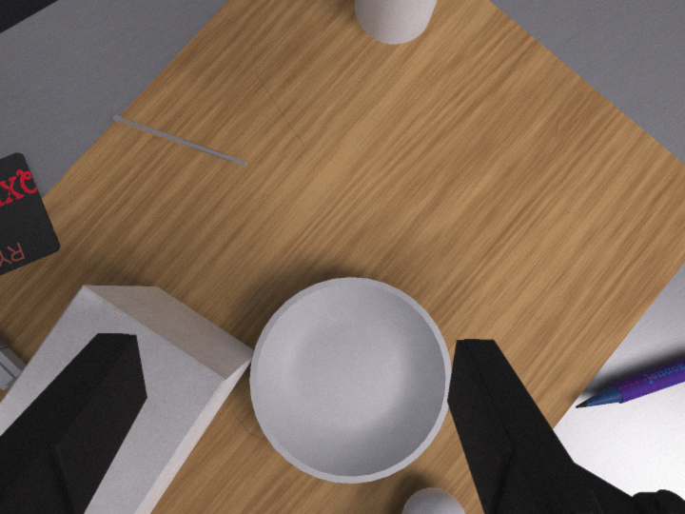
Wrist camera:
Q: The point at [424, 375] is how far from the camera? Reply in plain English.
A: Roughly 218 mm.
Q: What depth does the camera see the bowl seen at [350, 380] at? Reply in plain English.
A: Its depth is about 221 mm.
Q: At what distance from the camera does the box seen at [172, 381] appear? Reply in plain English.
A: Looks like 154 mm.
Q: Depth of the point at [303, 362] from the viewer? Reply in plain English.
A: Looks like 221 mm.
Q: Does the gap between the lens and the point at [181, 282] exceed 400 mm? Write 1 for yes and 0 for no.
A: 0
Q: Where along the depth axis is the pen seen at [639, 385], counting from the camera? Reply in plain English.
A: Its depth is about 221 mm.
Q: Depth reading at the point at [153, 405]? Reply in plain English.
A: Estimated at 153 mm.
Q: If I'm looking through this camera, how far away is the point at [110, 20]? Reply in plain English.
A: About 235 mm.
